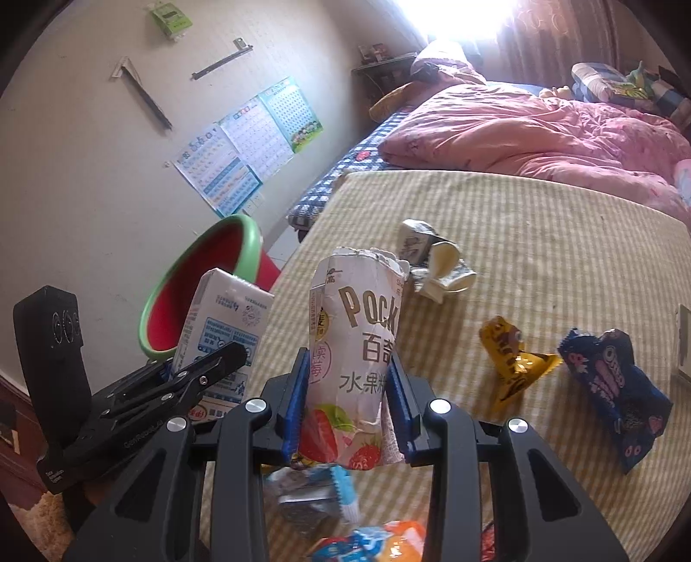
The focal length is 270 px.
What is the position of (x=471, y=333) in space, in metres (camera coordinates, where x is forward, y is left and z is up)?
(0.192, -0.099, -0.033)

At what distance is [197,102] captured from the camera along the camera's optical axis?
1.115 meters

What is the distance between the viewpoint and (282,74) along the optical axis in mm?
1469

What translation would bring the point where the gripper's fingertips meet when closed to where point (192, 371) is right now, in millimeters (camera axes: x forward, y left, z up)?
(10, 96, -13)

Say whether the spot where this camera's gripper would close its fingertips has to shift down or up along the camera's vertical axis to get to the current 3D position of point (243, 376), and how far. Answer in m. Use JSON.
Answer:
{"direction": "down", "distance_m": 0.026}

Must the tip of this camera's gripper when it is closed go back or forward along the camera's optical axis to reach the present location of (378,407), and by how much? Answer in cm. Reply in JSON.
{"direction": "back", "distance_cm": 3.5}

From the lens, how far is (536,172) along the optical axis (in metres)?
0.544

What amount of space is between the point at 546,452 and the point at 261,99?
81.85 inches

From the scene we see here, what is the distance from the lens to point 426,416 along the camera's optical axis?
7.4cm

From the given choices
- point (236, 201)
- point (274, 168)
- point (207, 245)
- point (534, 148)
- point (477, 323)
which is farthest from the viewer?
point (274, 168)

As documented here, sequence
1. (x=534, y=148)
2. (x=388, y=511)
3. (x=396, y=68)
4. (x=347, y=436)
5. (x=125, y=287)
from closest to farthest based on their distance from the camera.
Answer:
(x=347, y=436)
(x=388, y=511)
(x=534, y=148)
(x=125, y=287)
(x=396, y=68)

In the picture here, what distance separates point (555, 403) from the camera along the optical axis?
5.22 inches

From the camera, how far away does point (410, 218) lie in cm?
28.9

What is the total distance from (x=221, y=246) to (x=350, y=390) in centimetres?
40.4

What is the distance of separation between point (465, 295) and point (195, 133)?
67.23 inches

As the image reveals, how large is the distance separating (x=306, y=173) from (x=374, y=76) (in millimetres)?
1384

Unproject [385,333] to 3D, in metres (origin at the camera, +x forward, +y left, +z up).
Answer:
(0.101, -0.015, -0.016)

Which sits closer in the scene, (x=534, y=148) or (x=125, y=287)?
(x=534, y=148)

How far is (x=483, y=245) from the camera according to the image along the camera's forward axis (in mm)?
230

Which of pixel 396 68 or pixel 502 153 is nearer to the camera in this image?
pixel 502 153

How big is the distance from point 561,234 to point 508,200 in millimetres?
75

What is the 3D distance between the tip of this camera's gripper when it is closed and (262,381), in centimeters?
15.1

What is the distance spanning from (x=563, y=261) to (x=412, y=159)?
820 mm

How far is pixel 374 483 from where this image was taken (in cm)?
15.5

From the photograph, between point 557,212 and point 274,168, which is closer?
point 557,212

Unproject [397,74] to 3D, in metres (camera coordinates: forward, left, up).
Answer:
(1.971, -0.510, 2.190)

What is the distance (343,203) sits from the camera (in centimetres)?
35.5
